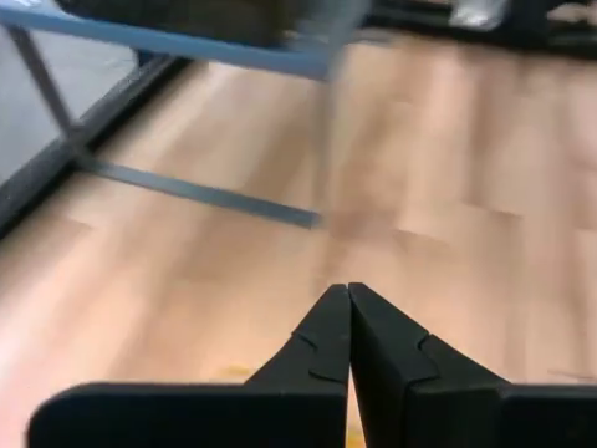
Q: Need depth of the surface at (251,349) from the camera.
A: around 24.3 cm
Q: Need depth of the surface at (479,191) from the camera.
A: around 32.6 cm
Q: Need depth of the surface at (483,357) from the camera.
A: around 23.6 cm
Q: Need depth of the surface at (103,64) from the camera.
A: around 43.7 cm
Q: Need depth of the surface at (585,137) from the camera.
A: around 37.0 cm
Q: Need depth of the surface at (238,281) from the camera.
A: around 27.4 cm
